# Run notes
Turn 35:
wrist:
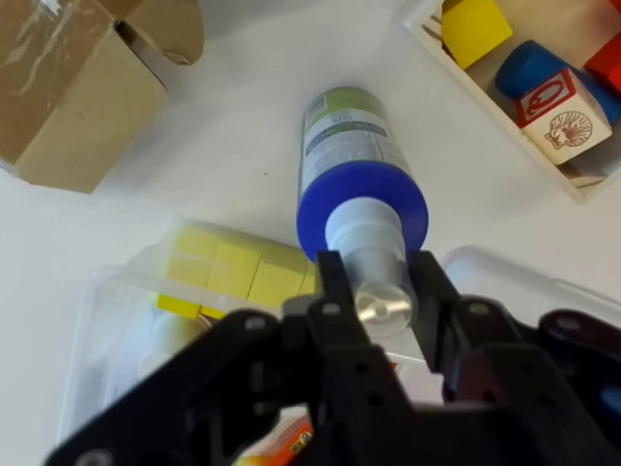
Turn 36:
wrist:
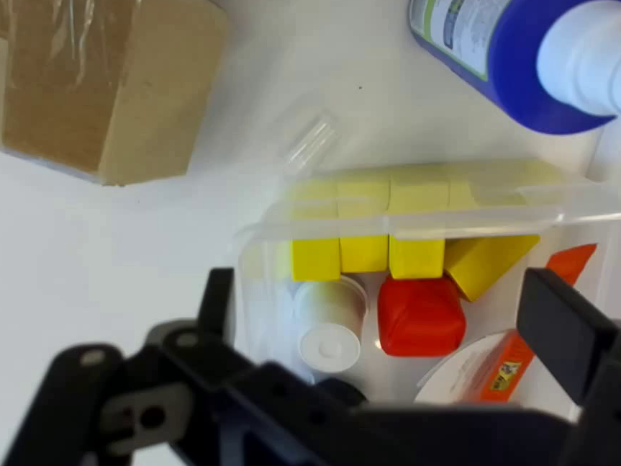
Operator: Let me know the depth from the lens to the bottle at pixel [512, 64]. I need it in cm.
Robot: 15.7
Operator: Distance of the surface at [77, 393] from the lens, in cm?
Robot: 9.4
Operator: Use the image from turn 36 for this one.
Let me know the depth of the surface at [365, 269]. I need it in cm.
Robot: 34.2
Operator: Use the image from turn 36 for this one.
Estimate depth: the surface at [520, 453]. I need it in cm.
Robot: 8.8
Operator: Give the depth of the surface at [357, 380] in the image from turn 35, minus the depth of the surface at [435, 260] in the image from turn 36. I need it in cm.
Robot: -22.6
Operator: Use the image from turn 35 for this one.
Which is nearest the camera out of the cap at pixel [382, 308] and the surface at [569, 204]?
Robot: cap at pixel [382, 308]
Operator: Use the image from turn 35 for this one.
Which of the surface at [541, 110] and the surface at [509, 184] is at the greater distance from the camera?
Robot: surface at [509, 184]
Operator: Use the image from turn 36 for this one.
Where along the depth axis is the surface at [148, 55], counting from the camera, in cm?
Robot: 23.1
